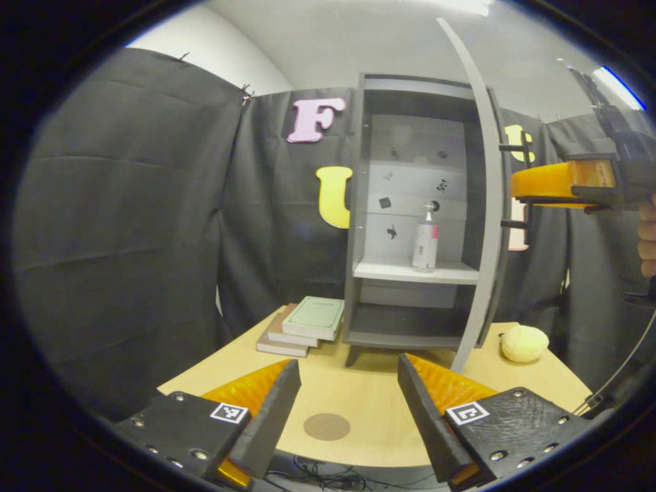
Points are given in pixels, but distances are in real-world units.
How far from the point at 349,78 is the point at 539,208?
2317 mm

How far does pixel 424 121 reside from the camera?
0.717m

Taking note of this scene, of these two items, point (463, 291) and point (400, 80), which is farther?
point (463, 291)

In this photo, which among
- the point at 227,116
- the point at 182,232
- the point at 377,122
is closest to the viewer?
the point at 377,122

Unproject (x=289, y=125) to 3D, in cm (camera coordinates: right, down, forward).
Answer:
(-22.8, -74.2, 107.5)

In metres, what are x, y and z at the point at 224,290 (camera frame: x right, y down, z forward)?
(-0.560, 0.269, 1.120)

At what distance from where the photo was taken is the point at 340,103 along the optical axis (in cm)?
100.8

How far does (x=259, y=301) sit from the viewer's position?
1120mm

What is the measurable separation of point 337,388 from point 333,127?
1244 millimetres

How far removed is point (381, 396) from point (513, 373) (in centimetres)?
42.8

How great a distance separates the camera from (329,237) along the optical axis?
40.63 inches

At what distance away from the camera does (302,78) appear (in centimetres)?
199.2

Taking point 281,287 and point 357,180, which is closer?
point 357,180

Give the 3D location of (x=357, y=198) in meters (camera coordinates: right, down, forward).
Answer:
(0.070, -0.130, 0.535)

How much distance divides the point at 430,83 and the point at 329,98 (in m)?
0.770

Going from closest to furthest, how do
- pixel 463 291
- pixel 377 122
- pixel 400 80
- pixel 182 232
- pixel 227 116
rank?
pixel 400 80
pixel 463 291
pixel 377 122
pixel 182 232
pixel 227 116

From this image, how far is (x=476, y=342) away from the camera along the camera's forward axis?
17.82 inches

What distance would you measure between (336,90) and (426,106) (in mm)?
706

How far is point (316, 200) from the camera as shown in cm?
103.9

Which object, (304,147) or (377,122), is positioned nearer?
(377,122)

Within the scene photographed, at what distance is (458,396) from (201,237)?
3.763 feet

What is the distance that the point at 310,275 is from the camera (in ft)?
3.523

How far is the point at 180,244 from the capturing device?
889 millimetres
